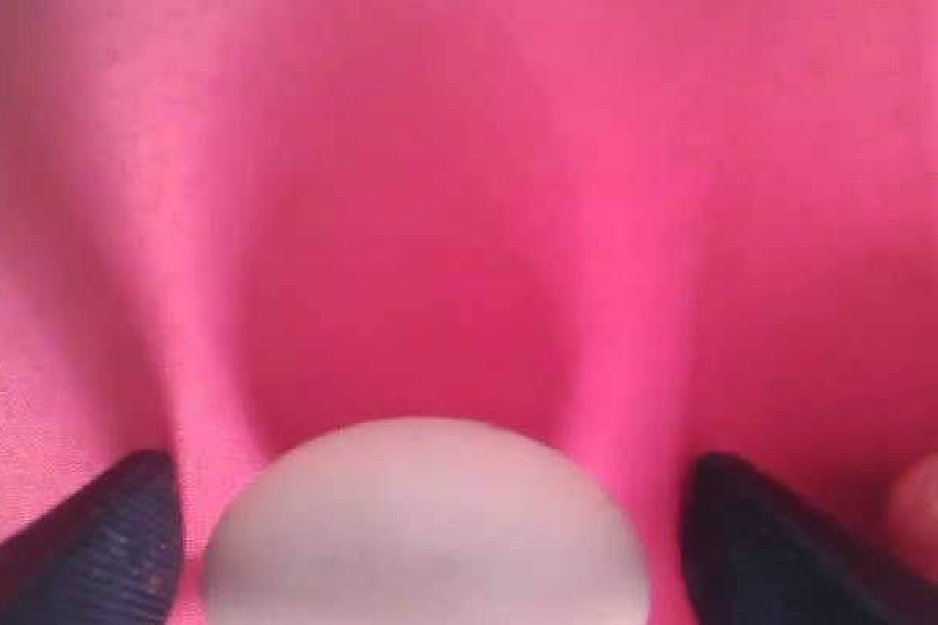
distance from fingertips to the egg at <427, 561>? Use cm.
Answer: Around 3.2 centimetres
